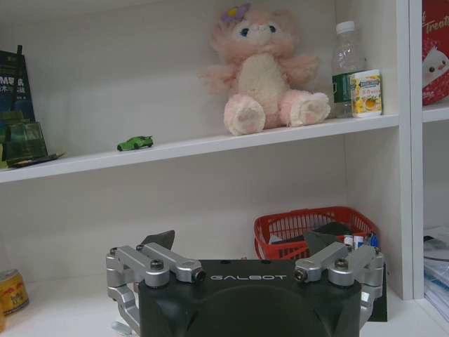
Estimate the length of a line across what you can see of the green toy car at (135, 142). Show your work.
Real size ≈ 7.7 cm
Edge pixels: (117, 146), (153, 140)
Size in pixels = √((153 − 117)² + (146 − 140)²) = 36 px
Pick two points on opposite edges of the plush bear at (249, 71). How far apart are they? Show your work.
Real size ≈ 22.2 cm
Edge pixels: (206, 82), (310, 56)
Size in pixels = √((310 − 206)² + (82 − 56)²) = 107 px
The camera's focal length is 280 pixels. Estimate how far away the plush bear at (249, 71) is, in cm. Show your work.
Depth = focal length × real size / size in pixels = 280 × 22.2 / 107 = 58.1 cm
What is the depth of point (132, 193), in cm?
73.6
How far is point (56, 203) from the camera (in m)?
0.748
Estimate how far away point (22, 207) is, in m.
0.753
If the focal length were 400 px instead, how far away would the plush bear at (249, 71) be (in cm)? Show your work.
Depth = focal length × real size / size in pixels = 400 × 22.2 / 107 = 83.0 cm
